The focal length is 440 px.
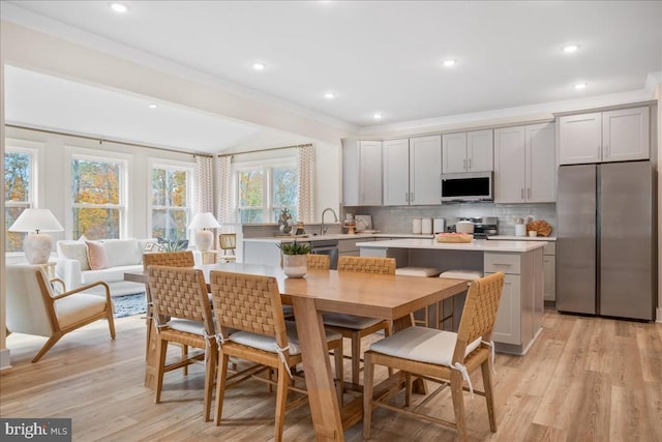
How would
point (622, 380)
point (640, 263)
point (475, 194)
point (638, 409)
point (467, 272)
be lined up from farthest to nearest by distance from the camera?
1. point (475, 194)
2. point (640, 263)
3. point (467, 272)
4. point (622, 380)
5. point (638, 409)

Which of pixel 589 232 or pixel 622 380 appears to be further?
pixel 589 232

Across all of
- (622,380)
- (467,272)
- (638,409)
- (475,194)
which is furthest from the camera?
(475,194)

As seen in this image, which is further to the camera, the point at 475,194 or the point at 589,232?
the point at 475,194

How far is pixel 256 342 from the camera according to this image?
2215 mm

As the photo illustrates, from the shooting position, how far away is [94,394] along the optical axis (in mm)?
2754

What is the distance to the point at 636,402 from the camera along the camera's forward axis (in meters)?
2.62

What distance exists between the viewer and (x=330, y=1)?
3.11 m

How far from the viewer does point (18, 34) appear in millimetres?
3176

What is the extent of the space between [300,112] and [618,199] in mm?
3966

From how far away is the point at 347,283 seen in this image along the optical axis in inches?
96.4

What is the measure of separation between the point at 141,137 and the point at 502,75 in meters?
5.56

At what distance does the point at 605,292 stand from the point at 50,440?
17.2ft

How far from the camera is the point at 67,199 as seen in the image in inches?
254

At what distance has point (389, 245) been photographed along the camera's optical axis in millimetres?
4066

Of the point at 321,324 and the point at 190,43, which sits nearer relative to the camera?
the point at 321,324

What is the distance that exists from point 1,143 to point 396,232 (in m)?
5.28

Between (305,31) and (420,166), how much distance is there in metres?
3.38

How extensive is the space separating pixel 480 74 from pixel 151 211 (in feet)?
18.9

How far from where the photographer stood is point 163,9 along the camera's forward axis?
320 centimetres

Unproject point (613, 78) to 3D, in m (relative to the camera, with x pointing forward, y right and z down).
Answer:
(4.74, 3.08, -1.55)

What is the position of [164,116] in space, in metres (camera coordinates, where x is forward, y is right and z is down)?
(6.66, -2.54, -1.60)

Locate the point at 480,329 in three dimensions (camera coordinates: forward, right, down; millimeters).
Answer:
(1995, 685, 497)
